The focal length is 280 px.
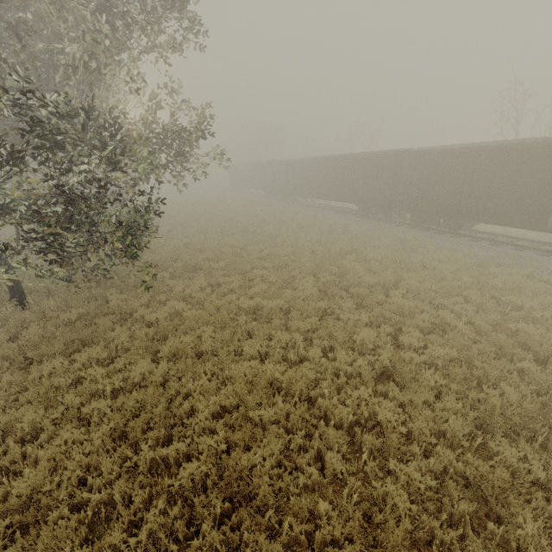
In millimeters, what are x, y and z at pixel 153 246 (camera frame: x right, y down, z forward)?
(-7591, -1838, 17047)

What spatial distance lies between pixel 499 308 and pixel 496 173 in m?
8.20

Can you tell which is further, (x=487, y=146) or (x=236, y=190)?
(x=236, y=190)

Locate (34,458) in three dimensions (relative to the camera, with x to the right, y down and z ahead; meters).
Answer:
(-4.11, 3.11, 4.70)

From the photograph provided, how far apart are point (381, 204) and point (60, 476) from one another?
821 inches

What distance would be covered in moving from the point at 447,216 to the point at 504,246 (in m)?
3.19

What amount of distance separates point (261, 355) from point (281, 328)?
98cm

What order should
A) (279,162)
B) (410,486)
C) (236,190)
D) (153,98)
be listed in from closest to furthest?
(410,486) → (153,98) → (279,162) → (236,190)

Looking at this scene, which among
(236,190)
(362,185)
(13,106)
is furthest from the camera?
(236,190)

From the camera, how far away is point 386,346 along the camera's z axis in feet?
23.9

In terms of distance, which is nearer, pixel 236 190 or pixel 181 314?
pixel 181 314

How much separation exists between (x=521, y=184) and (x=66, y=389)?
1826 centimetres

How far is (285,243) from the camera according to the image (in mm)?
16000

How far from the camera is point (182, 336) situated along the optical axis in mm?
7441

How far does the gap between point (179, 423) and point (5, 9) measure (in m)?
10.8

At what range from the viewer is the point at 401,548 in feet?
11.1

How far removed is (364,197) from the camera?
21359 mm

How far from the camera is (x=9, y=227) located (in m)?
23.9

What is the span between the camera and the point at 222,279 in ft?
38.5

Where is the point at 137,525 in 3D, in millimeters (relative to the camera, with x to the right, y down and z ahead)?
(-2000, 3608, 3988)

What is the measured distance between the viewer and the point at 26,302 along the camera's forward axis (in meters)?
10.2

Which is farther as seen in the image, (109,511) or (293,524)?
(109,511)

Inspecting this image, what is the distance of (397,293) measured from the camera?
9578mm
